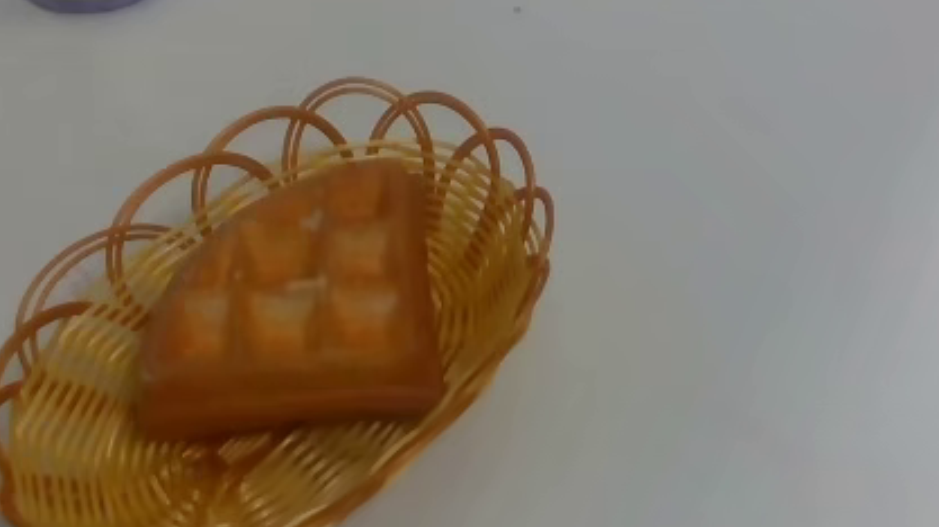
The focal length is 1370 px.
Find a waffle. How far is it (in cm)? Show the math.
Position in the image: (291, 302)
Opposite edges: (152, 307), (431, 285)
Apparent span = sqrt((431 - 152)^2 + (307 - 285)^2) = 280 px
Real span ≈ 7.6 cm
Distance from the camera = focal length * real span / apparent span = 1370 * 7.6 / 280 = 37.2 cm
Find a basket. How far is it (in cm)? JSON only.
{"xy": [100, 485], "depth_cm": 37.8}
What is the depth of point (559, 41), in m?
0.501
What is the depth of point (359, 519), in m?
0.380
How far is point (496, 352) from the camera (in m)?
0.372
